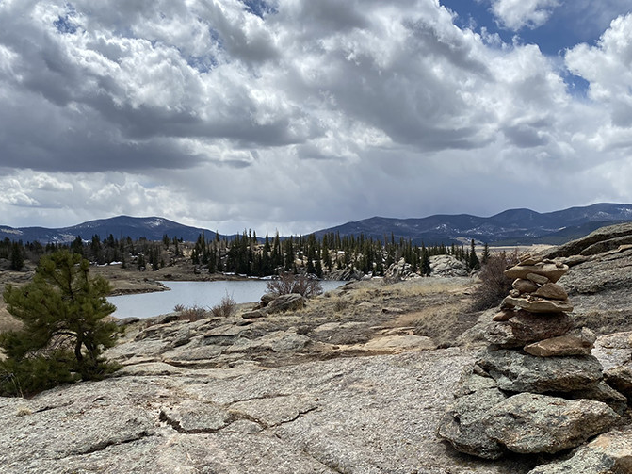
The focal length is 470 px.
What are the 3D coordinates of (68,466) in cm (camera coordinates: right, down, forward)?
(-371, 344, 699)

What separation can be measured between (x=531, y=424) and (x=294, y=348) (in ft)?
37.9

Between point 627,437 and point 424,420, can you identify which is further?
point 424,420

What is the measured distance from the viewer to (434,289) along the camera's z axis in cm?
3390

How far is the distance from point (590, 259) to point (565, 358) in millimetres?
12108

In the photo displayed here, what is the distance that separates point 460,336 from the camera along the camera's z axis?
14586 millimetres

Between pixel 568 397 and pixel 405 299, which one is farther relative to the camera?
pixel 405 299

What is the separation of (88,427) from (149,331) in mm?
17771

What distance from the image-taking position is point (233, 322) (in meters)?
23.0

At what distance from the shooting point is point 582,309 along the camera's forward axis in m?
14.3

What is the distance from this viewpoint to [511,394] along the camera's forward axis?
739 centimetres

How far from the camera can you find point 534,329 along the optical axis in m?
8.04

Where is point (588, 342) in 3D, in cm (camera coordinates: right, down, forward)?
(434, 169, 760)

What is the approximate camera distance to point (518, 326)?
8202 millimetres

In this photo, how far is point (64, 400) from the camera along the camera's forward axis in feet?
34.8

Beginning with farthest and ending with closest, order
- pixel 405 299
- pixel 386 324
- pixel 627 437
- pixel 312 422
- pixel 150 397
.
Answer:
pixel 405 299 > pixel 386 324 > pixel 150 397 > pixel 312 422 > pixel 627 437

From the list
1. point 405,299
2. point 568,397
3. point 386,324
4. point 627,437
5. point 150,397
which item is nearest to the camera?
point 627,437

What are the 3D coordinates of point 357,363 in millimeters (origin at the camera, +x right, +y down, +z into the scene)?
(1081, 3315, 12394)

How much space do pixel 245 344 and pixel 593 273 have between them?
12861 mm

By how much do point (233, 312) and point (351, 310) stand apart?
33.4ft

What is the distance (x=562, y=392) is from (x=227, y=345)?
1400cm

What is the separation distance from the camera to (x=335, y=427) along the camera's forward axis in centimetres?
837
